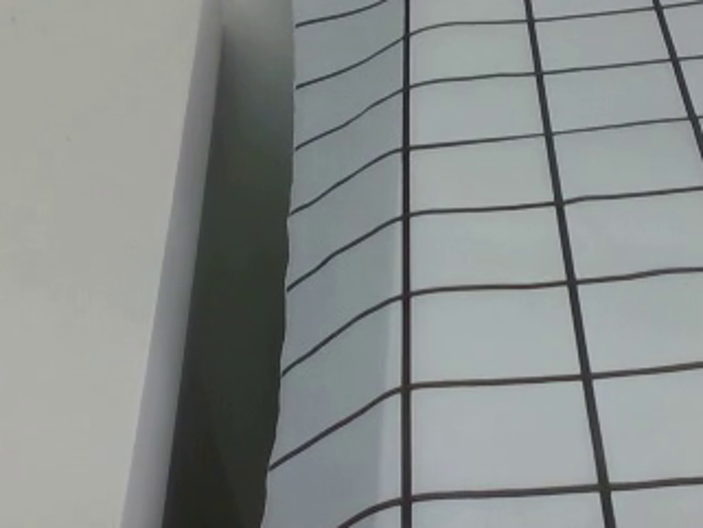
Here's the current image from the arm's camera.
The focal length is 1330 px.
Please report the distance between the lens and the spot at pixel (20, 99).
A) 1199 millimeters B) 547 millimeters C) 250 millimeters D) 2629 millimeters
B)
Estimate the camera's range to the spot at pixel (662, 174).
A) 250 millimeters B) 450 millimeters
B)
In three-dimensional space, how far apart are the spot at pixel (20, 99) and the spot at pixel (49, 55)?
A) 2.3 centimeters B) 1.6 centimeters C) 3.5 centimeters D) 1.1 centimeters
C)
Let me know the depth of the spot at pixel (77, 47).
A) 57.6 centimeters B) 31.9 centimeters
A)
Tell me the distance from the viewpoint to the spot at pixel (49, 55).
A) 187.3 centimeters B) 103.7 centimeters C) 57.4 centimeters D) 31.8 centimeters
C)
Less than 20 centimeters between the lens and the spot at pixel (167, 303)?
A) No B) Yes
A)
